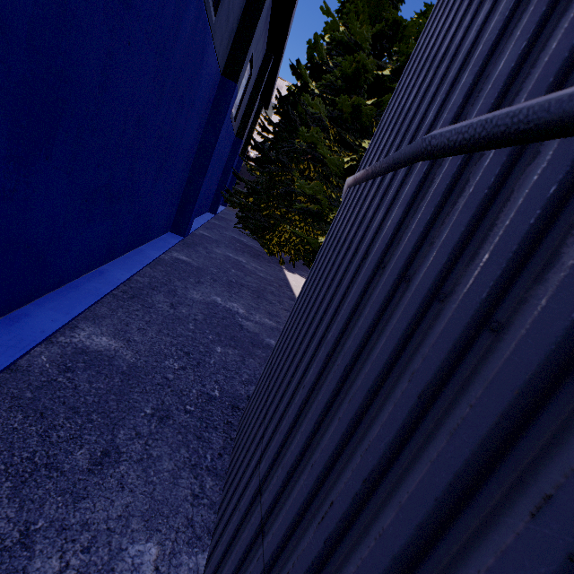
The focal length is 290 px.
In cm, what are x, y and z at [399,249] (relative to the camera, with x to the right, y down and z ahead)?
(43, -14, 110)

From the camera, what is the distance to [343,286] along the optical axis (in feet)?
4.90

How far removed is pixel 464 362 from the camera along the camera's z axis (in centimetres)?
68

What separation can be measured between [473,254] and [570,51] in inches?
21.3

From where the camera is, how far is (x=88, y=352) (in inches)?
127

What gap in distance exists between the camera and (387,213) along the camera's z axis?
1314 mm

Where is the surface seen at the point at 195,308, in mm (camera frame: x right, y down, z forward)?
(-1724, 395, 5383)

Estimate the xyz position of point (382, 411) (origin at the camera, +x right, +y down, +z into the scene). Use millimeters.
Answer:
(292, 380, 877)

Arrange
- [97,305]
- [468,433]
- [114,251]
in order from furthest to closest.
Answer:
[114,251] → [97,305] → [468,433]

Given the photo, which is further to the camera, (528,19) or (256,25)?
(256,25)

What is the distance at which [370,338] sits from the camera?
1.07 m

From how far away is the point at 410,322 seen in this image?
0.90m

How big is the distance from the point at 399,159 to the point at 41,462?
10.0ft

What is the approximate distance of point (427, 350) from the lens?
80cm

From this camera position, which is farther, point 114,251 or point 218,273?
point 218,273

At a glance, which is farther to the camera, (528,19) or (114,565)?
(114,565)

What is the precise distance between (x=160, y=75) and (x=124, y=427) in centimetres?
516

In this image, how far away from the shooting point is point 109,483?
2129 millimetres

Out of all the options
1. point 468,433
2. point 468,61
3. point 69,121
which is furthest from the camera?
point 69,121

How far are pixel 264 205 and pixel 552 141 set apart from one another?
1247cm

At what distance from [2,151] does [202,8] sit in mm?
5014

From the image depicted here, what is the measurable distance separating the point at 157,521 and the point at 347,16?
16.0 m

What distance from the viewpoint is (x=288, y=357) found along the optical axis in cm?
210
